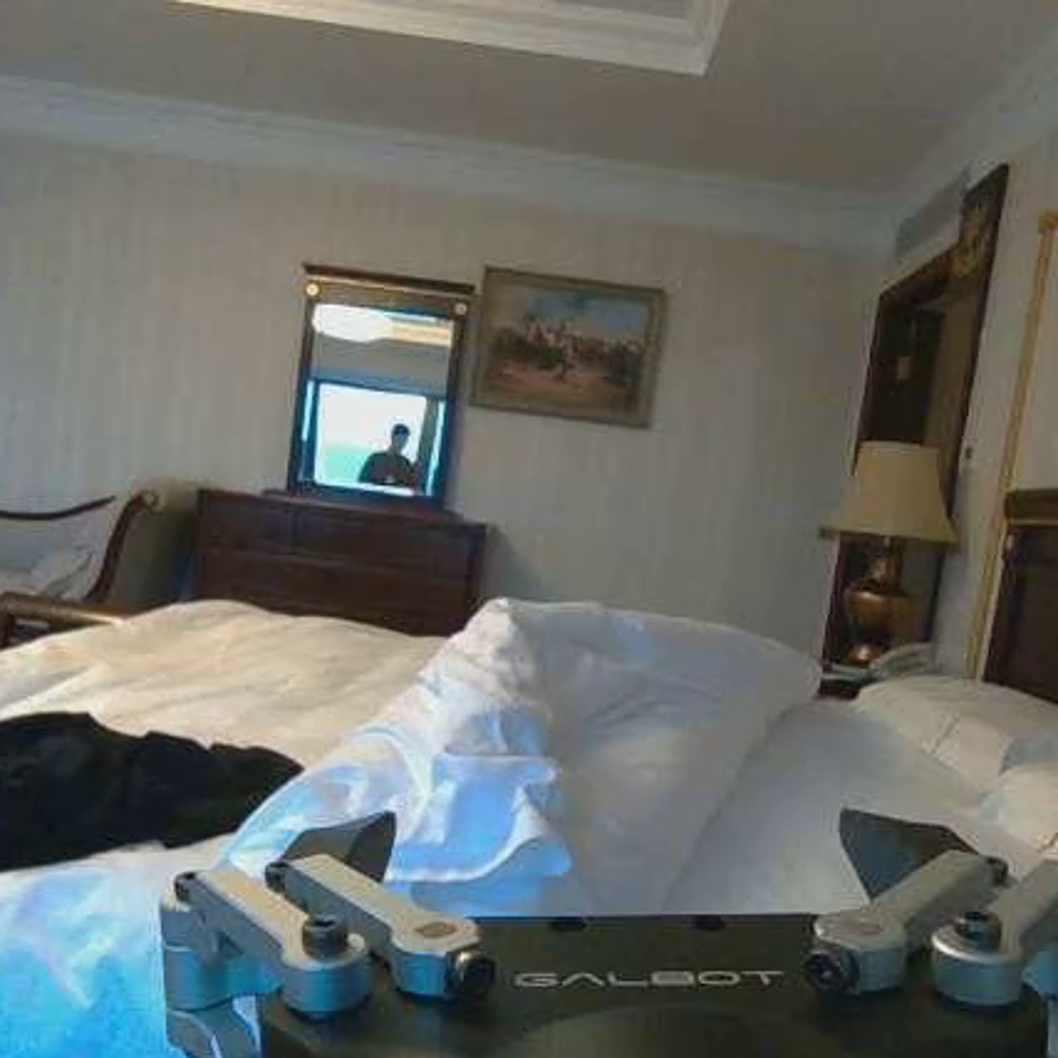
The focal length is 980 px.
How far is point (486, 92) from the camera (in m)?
3.691
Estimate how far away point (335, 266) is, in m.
4.277
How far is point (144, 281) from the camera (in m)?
4.285
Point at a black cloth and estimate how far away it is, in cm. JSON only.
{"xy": [43, 786], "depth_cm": 89.5}
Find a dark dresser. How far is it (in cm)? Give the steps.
Pixel: (301, 556)
Edge pixels: (196, 548), (480, 576)
Apparent size = √((480 − 196)² + (576 − 548)²) = 285 px
Actual size ≈ 114.4 cm
Distance from the camera = focal length × actual size ÷ apparent size = 980 × 114.4 ÷ 285 = 393.4 cm
